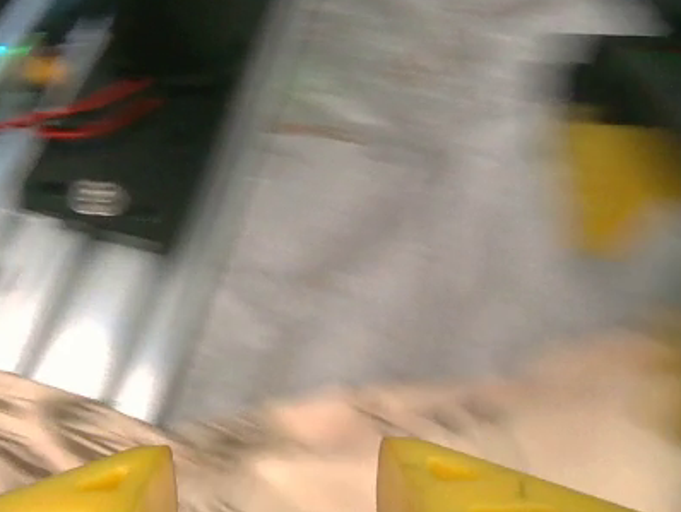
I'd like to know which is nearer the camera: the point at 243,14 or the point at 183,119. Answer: The point at 183,119
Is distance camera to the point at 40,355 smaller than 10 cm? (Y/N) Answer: N
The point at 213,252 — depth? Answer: 24.8 cm
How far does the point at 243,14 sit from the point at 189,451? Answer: 20.2 cm
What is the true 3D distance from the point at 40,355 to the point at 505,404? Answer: 15.9 cm
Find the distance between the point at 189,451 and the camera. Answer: 21.2 cm
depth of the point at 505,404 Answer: 23.6 cm
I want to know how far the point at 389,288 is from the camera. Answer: 25.1 cm
